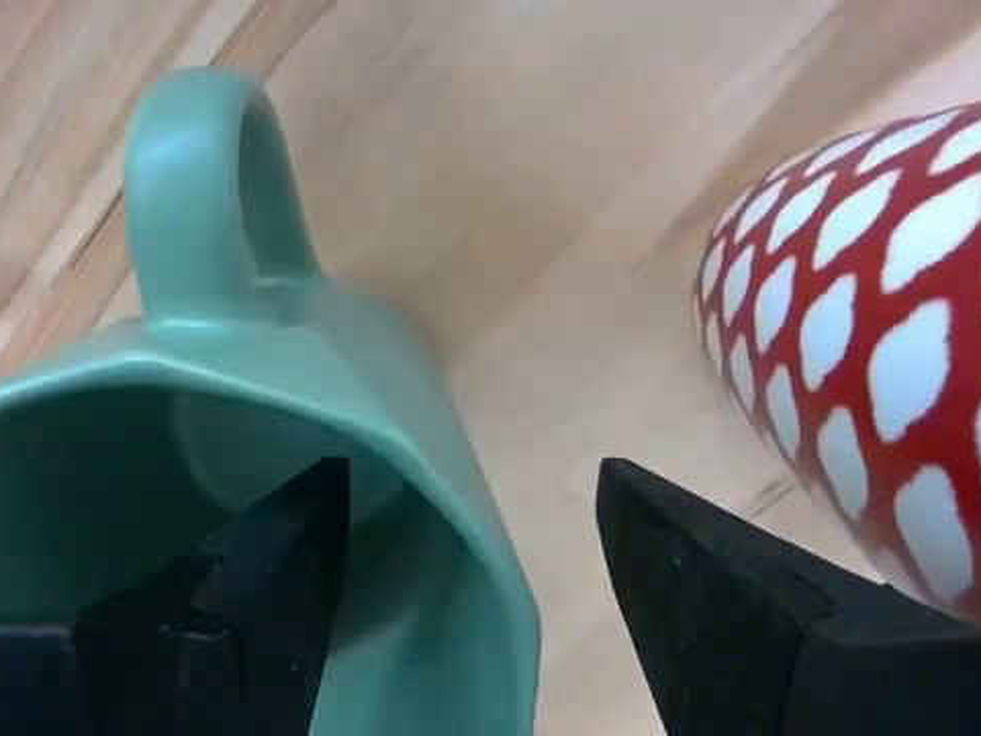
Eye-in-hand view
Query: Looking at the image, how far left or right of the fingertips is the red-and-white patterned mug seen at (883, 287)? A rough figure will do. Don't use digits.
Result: right: two inches
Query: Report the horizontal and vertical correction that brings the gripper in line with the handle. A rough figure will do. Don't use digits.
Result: left: one inch, up: two inches
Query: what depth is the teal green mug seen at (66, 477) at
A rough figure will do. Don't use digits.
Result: five inches
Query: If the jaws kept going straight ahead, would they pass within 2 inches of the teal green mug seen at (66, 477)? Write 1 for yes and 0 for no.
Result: 0
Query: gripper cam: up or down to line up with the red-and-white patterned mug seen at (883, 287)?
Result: up
